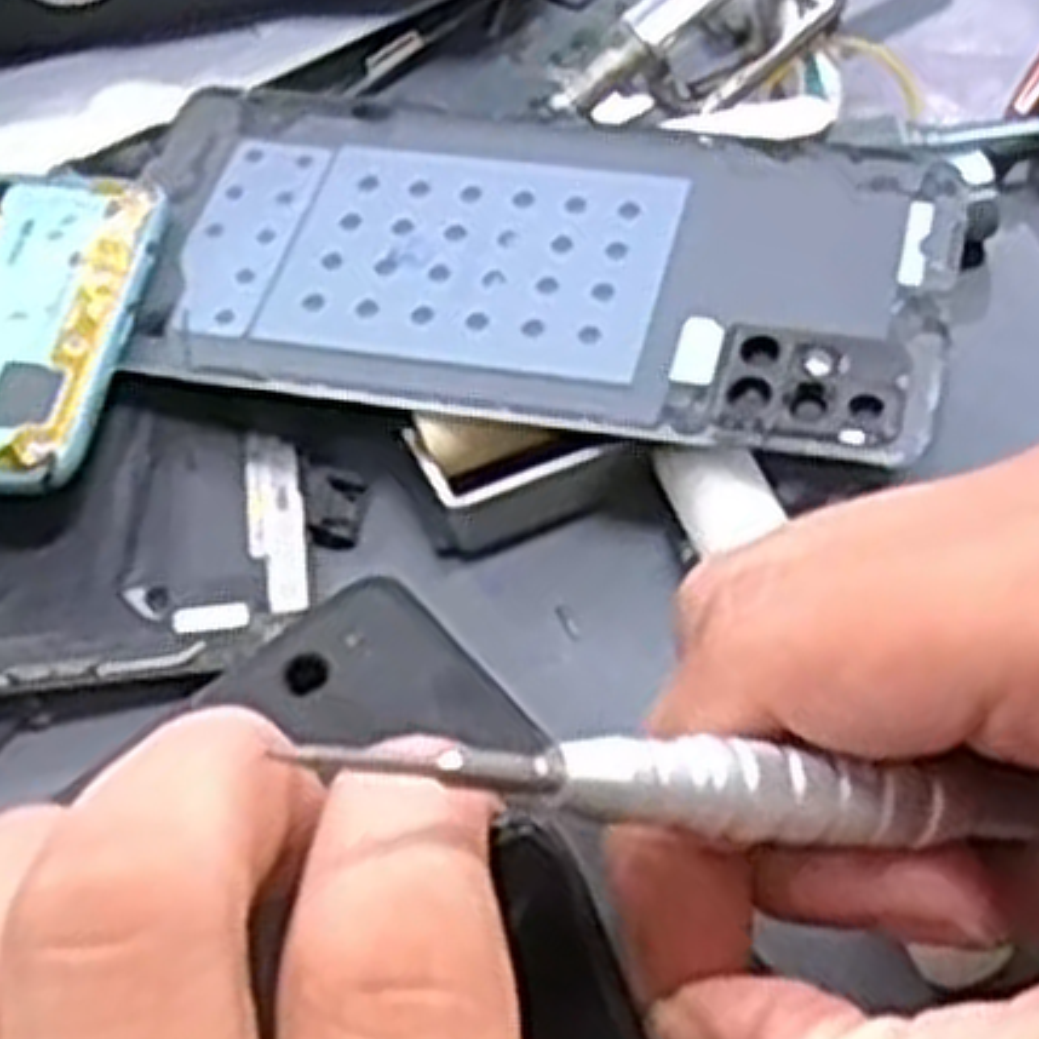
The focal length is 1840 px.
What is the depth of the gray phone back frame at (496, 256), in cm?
32.6
